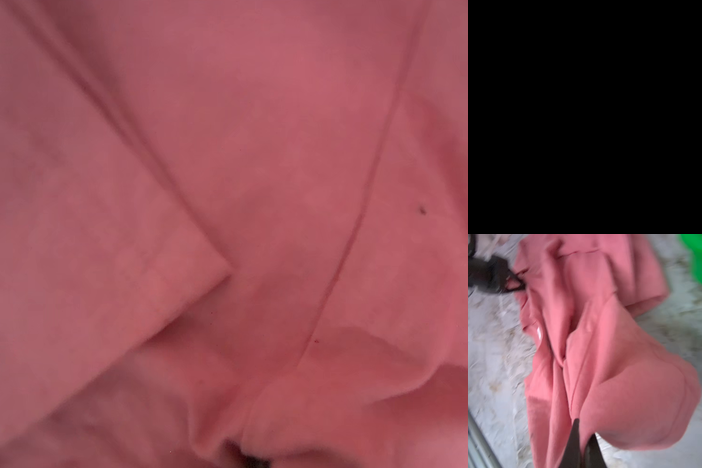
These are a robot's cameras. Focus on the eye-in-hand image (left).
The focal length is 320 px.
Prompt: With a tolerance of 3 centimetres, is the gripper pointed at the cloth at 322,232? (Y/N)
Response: N

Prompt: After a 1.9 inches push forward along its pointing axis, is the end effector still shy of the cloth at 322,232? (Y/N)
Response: N

